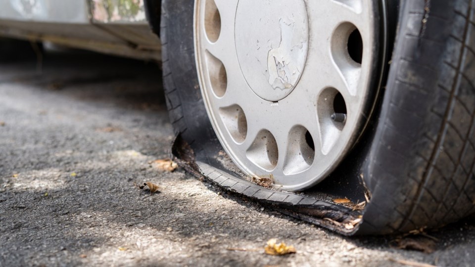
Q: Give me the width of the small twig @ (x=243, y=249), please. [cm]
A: 0.3 centimetres
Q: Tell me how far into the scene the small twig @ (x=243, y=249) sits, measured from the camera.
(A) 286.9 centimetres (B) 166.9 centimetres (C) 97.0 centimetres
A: C
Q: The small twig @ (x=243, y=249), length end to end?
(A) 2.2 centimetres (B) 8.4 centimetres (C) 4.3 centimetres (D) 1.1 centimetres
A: C
